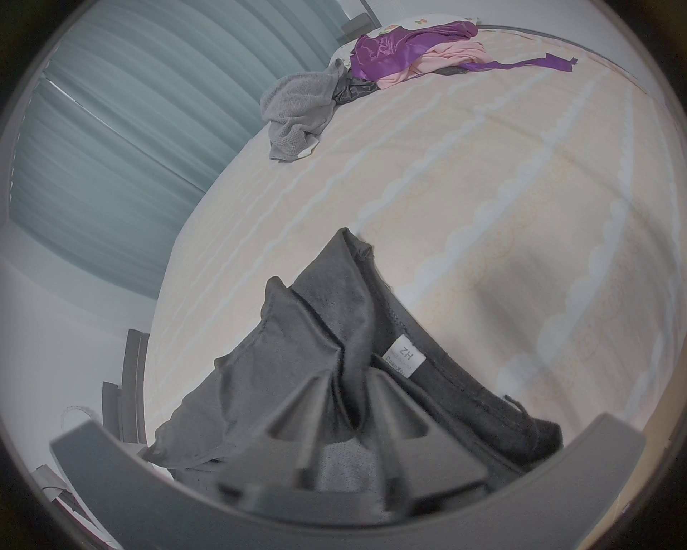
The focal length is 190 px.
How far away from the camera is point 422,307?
105mm

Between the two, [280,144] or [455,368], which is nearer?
[455,368]

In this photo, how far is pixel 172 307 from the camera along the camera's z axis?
0.444m

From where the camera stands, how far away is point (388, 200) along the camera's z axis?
14.9cm

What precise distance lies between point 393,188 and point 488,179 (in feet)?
0.256

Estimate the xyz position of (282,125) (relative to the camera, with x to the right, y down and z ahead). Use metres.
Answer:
(-0.101, -0.251, 0.251)

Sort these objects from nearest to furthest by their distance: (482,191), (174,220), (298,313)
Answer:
(482,191) < (298,313) < (174,220)

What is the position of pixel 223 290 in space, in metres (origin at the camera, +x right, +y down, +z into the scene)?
(-0.181, 0.023, 0.252)

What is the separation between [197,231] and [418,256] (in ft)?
2.499

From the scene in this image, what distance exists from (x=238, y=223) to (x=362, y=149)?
26.3 cm

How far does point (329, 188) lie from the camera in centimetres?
20.0

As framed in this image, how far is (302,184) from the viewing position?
236mm

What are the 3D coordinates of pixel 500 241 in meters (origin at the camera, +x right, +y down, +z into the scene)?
(0.096, -0.020, 0.091)

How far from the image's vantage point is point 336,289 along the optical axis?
0.144 metres

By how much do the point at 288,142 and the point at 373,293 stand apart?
0.279 metres

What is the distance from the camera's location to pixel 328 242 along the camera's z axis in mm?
166

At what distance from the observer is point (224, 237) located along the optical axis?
1.109 feet

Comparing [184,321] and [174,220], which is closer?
[184,321]

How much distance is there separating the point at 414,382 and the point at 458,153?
179 mm

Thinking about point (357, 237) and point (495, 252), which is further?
point (357, 237)

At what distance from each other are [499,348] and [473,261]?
0.052m

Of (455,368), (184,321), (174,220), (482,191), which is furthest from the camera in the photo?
(174,220)

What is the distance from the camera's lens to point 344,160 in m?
0.208
